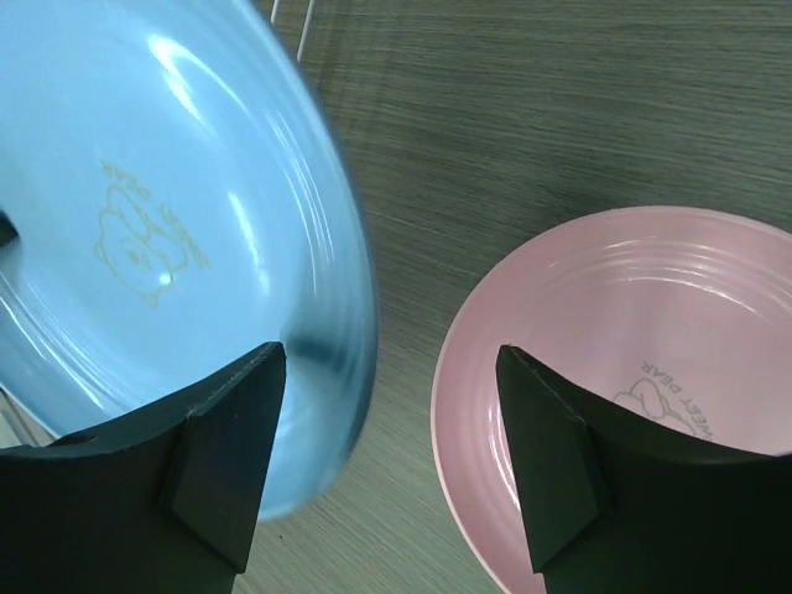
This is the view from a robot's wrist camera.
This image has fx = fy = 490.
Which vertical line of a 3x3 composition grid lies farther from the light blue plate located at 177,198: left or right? right
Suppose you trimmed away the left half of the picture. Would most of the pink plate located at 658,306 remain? yes
